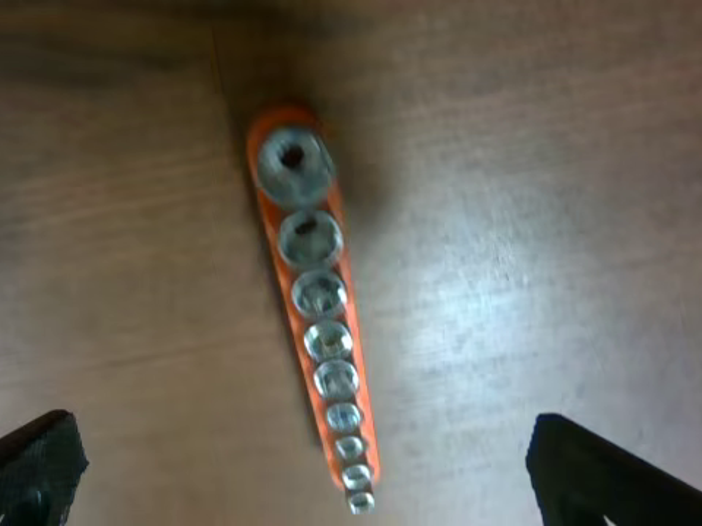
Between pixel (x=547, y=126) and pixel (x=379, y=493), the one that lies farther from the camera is pixel (x=379, y=493).
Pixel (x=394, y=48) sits 105 mm from the camera.
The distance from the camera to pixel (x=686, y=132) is 127 mm.
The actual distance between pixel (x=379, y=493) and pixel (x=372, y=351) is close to 65 mm.
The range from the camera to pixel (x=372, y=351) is 142 mm.
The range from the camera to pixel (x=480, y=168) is 122 mm.
